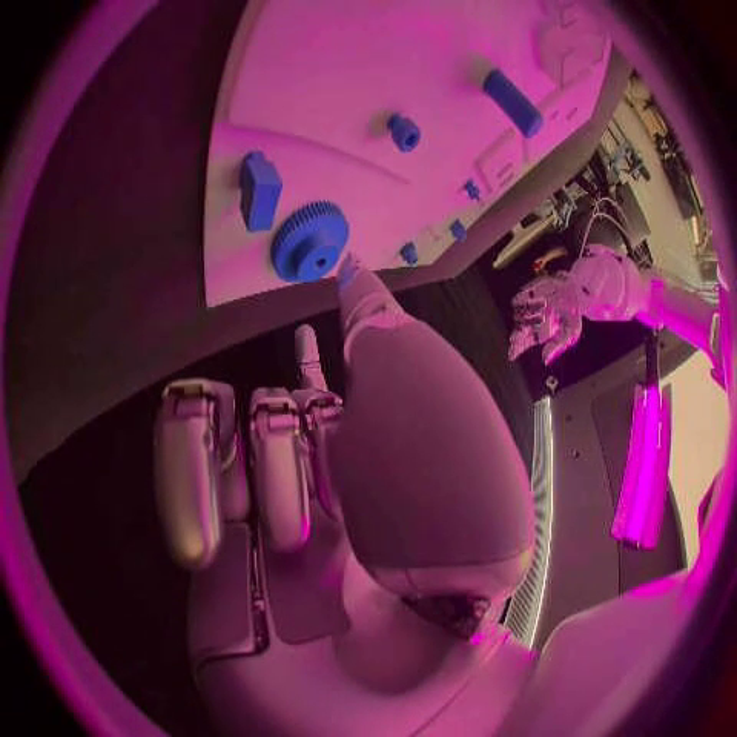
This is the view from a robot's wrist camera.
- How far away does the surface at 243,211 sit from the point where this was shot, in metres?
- Around 0.076m
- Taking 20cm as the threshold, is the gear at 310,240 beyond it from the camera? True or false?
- False
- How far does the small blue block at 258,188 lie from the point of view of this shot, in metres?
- Around 0.063m
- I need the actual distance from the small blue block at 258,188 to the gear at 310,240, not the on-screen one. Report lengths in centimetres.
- Around 6.4cm
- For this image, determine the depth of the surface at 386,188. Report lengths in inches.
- Around 5.3in
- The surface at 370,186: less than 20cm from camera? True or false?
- True
